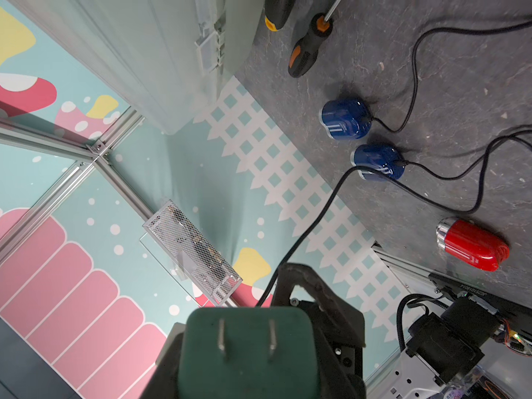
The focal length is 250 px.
In this image, is the plugged blue shaver at [343, 116] narrower than 10 cm? yes
In this image, is the red shaver at [466, 240] narrower than 7 cm? yes
How far are the plugged blue shaver at [343, 116] and the red shaver at [466, 240] from each other (cm)? Somewhere around 21.1 cm.
